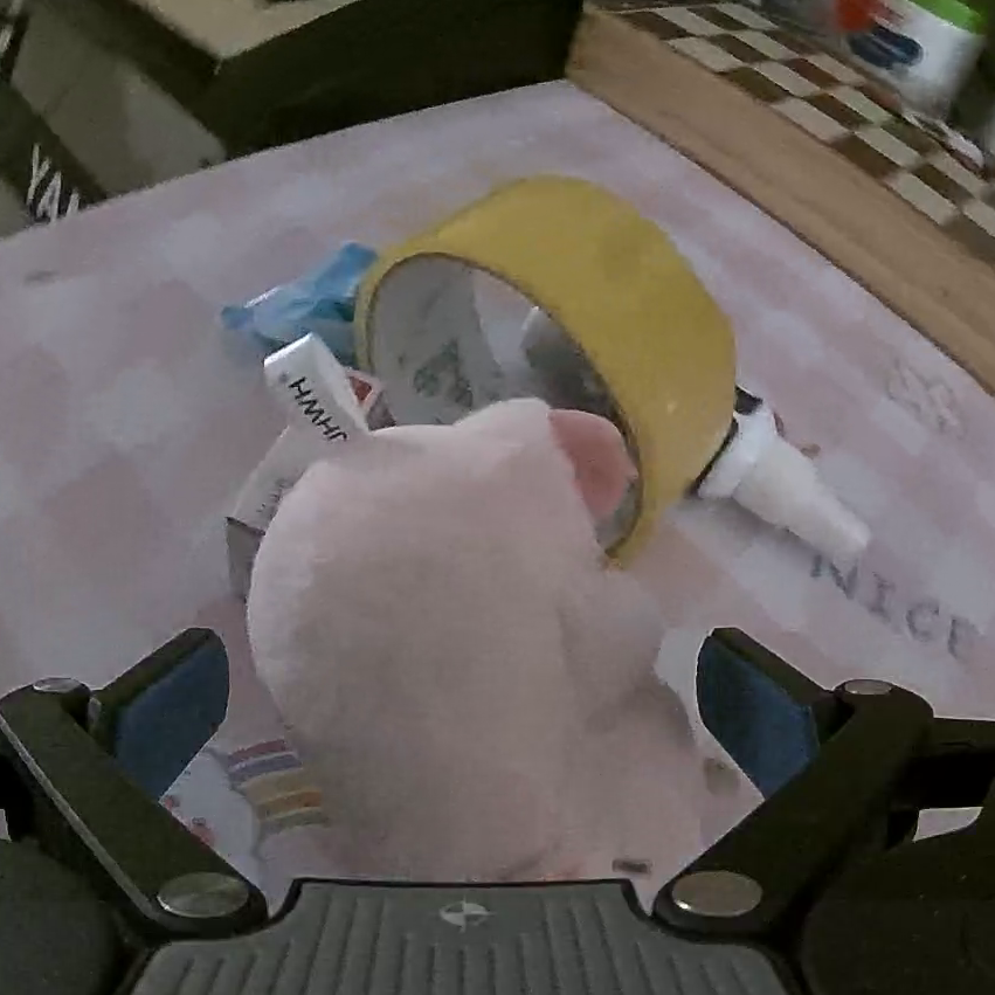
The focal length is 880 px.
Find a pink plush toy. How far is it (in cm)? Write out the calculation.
Position in the image: (454, 650)
Opposite edges: (295, 740), (653, 609)
Apparent span = √((653 - 295)² + (740 - 609)²) = 381 px
Physical span ≈ 6.3 cm
Depth = focal length · physical span / apparent span = 880 · 6.3 / 381 = 14.6 cm
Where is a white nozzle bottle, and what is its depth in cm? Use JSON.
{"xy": [753, 471], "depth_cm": 23.0}
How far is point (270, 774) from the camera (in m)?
0.17
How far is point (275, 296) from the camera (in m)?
0.25
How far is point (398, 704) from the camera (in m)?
0.13
